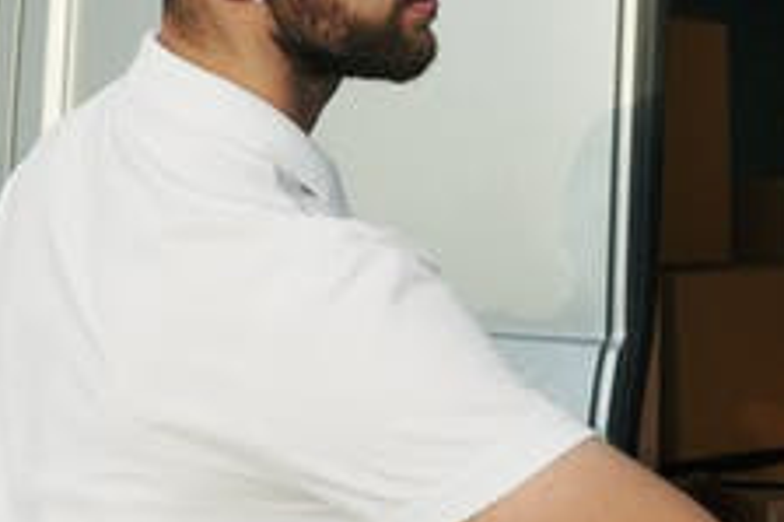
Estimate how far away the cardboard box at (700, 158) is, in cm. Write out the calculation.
Endpoints: (697, 18), (695, 267)
True size ≈ 34.4 cm
Size in pixels = √((697 − 695)² + (267 − 18)²) = 249 px
Focal length ≈ 2700 px
Depth = focal length × true size / size in pixels = 2700 × 34.4 / 249 = 373.0 cm
